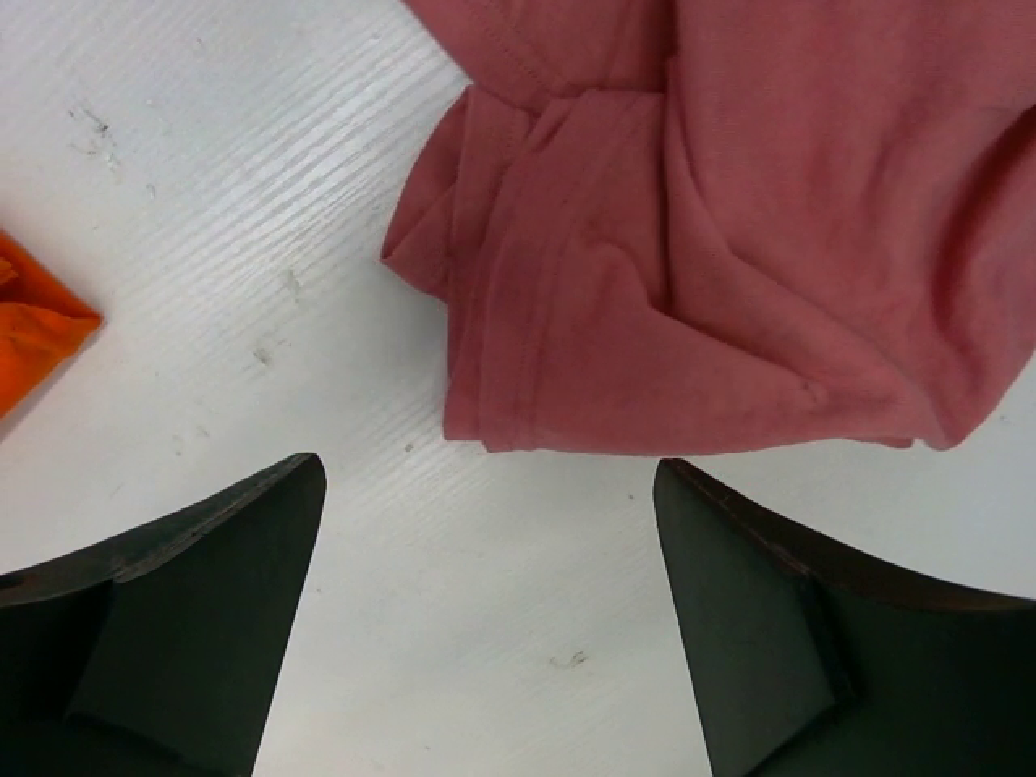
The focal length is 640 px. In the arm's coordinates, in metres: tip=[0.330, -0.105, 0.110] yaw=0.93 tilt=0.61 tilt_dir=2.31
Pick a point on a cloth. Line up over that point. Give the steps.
Cloth: at (703, 225)
Spot straight below the gripper: (472, 403)
Offset right in the image ≈ 0.067 m
Offset up in the image ≈ 0.055 m
Image right, in the arm's axes = (cos(yaw), sin(yaw)) = (cos(0.93), sin(0.93)) = (0.598, 0.802)
Image up, in the arm's axes = (-sin(yaw), cos(yaw)) = (-0.802, 0.598)
Move = offset right * image right + offset up * image up = 0.067 * (0.598, 0.802) + 0.055 * (-0.802, 0.598) = (-0.004, 0.087) m
New position = tip + move = (0.330, -0.105) + (-0.004, 0.087) = (0.326, -0.018) m
Distance to move = sqrt((-0.004)^2 + 0.087^2) = 0.087 m
Lined up before the move (within 0.02 m)? 0.087 >= 0.02, so no
